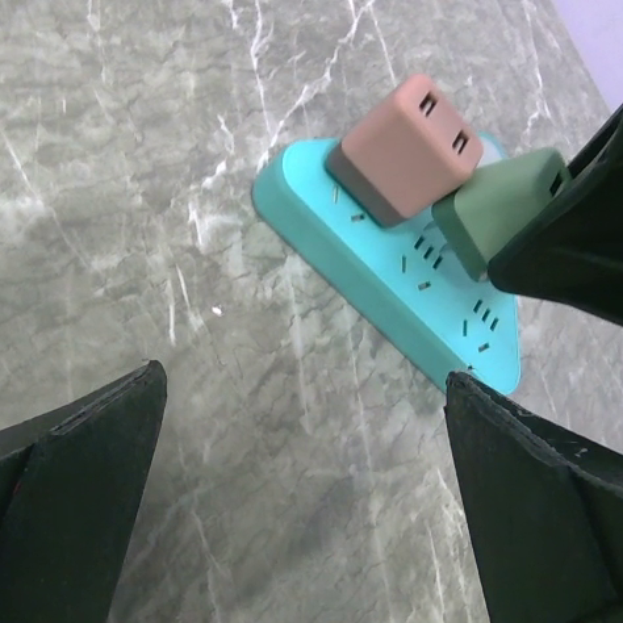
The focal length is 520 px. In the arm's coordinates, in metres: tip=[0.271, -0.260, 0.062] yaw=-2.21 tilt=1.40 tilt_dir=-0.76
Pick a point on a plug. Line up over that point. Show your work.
Plug: at (412, 150)
Going straight down, the gripper lands at: (227, 418)
Gap right in the image ≈ 0.026 m
Gap up in the image ≈ 0.085 m
Image right, in the arm's axes = (cos(yaw), sin(yaw)) = (cos(-2.21), sin(-2.21)) = (-0.597, -0.803)
Image up, in the arm's axes = (-sin(yaw), cos(yaw)) = (0.803, -0.597)
Move = gap right × image right + gap up × image up = 0.026 × (-0.597, -0.803) + 0.085 × (0.803, -0.597) = (0.053, -0.072) m
Target = tip + move = (0.271, -0.260) + (0.053, -0.072) = (0.324, -0.332) m
Distance to move = √(0.053² + (-0.072)²) = 0.089 m
Lined up before the move (within 0.02 m)? 0.089 ≥ 0.02, so no
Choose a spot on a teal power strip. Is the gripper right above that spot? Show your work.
Teal power strip: at (450, 322)
Going straight down, the gripper lands at: (227, 418)
Gap right in the image ≈ 0.085 m
Gap up in the image ≈ 0.051 m
Image right, in the arm's axes = (cos(yaw), sin(yaw)) = (cos(-2.21), sin(-2.21)) = (-0.597, -0.803)
Image up, in the arm's axes = (-sin(yaw), cos(yaw)) = (0.803, -0.597)
Move = gap right × image right + gap up × image up = 0.085 × (-0.597, -0.803) + 0.051 × (0.803, -0.597) = (-0.010, -0.099) m
Target = tip + move = (0.271, -0.260) + (-0.010, -0.099) = (0.261, -0.359) m
Distance to move = √((-0.010)² + (-0.099)²) = 0.100 m
Lined up (within 0.02 m)? 0.100 ≥ 0.02, so no
